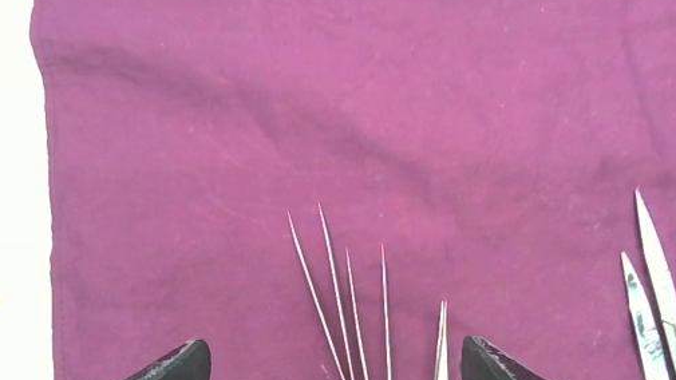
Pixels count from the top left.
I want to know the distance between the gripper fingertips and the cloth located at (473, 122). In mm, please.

Around 162mm to the cloth located at (473, 122).

